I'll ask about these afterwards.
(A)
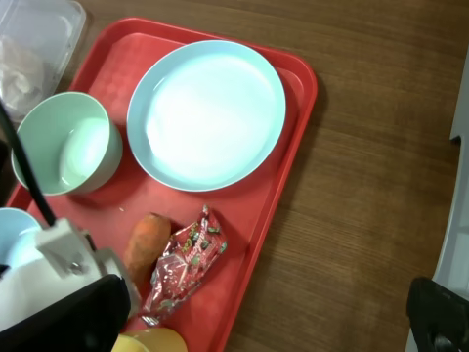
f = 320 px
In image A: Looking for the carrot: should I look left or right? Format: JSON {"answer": "left"}
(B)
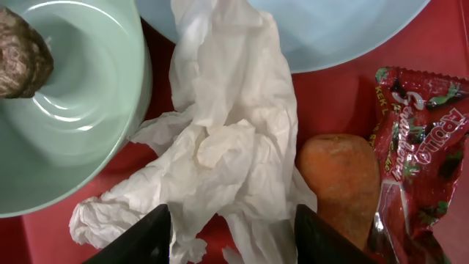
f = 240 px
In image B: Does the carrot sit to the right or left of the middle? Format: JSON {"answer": "right"}
